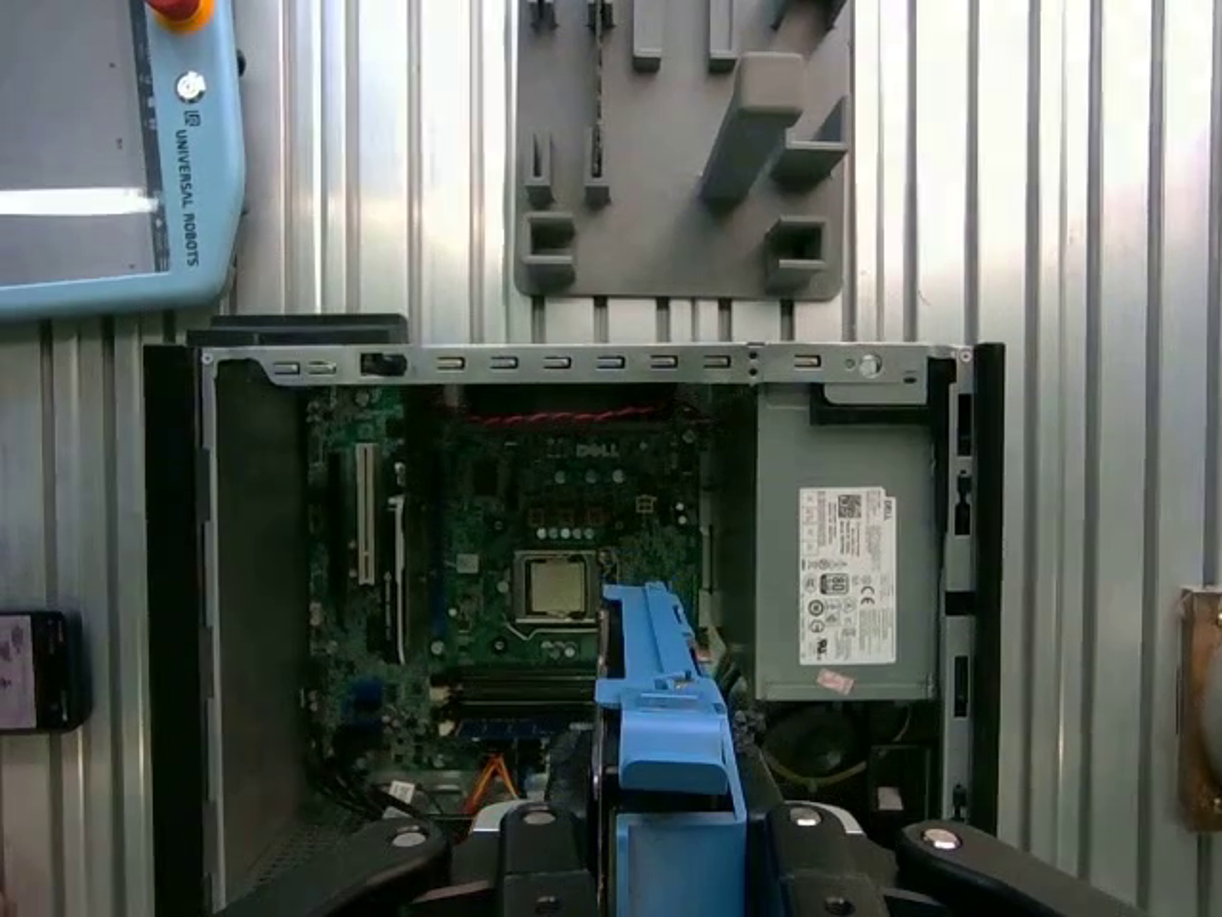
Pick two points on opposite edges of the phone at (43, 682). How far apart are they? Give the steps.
Physical span ≈ 7.5 cm
Edge pixels: (43, 612), (43, 730)
Apparent span = 730 − 612 = 118 px
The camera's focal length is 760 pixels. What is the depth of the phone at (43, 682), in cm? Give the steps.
Depth = focal length × physical span ÷ apparent span = 760 × 7.5 ÷ 118 = 48.3 cm
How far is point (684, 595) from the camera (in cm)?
47.0
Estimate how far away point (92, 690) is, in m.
0.487
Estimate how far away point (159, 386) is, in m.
0.311
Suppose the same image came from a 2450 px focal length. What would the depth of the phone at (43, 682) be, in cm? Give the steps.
Depth = focal length × physical span ÷ apparent span = 2450 × 7.5 ÷ 118 = 155.7 cm
